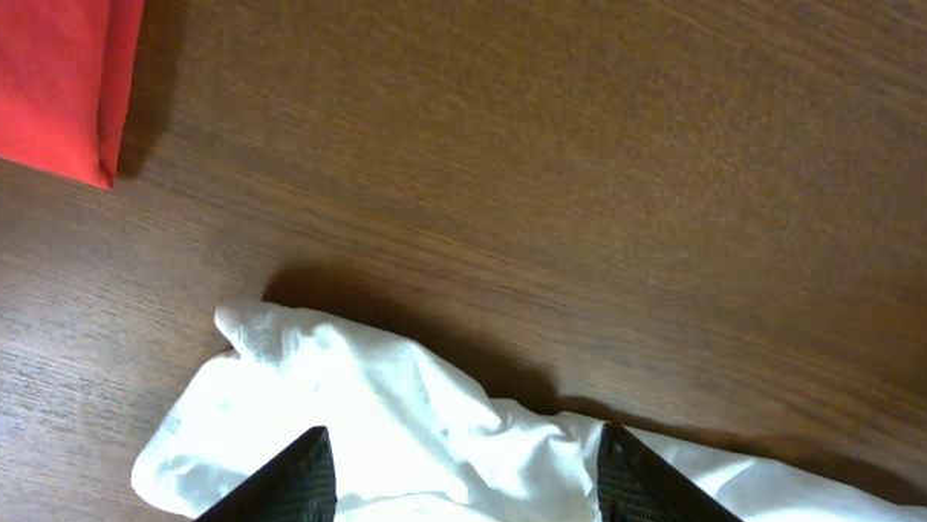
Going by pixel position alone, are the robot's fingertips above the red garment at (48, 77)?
no
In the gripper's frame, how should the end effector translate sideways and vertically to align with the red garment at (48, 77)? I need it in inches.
left by 6.7 inches and up by 2.3 inches
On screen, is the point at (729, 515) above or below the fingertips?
below
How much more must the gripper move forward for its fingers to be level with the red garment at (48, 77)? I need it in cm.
about 14.2 centimeters
